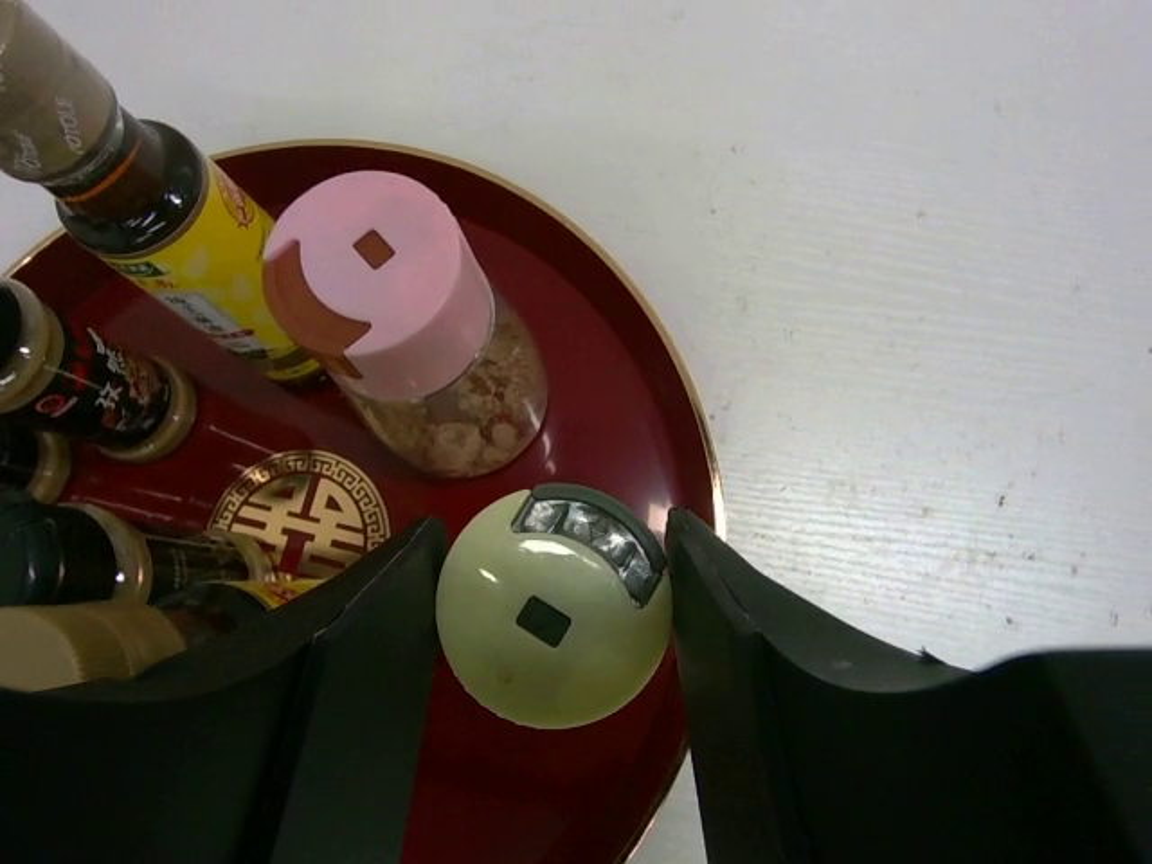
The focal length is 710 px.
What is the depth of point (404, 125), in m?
0.30
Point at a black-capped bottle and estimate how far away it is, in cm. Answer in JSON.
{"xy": [146, 202], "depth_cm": 16.4}
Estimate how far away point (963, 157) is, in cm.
27.5
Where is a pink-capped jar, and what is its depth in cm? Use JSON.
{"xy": [378, 287], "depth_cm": 15.7}
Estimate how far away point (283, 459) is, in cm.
26.3
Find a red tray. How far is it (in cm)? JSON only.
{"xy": [506, 792], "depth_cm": 23.1}
